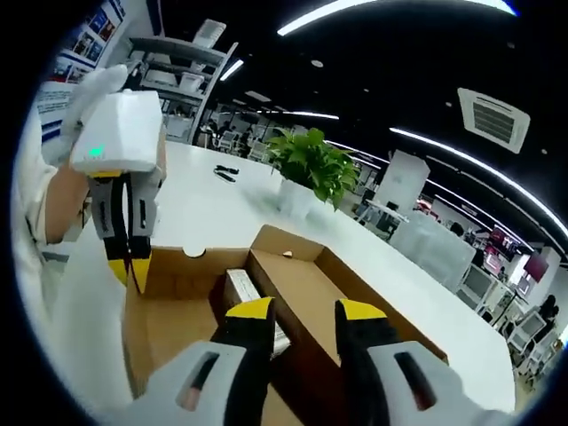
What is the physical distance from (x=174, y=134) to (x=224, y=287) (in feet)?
7.579

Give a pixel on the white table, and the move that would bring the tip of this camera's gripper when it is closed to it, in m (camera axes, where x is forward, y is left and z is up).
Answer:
[209, 217], offset (0.317, 0.243, 0.050)

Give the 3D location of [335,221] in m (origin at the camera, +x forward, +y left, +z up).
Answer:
(0.907, -0.179, -0.027)

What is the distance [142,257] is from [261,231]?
0.500 ft

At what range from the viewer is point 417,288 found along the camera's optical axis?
0.539m

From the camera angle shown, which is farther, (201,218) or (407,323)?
(201,218)

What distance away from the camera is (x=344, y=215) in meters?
1.139

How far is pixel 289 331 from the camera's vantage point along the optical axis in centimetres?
16.2

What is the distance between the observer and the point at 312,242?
0.320 meters

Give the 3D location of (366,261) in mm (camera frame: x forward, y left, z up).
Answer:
(600, -232, -156)

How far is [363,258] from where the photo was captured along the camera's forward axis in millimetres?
614

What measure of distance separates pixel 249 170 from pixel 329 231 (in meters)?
0.768

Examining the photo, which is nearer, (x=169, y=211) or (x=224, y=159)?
(x=169, y=211)

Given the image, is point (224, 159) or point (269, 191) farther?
point (224, 159)

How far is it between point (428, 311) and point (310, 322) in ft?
1.636

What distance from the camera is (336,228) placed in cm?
81.0

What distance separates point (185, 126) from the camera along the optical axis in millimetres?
1726

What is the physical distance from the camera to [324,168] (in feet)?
2.017
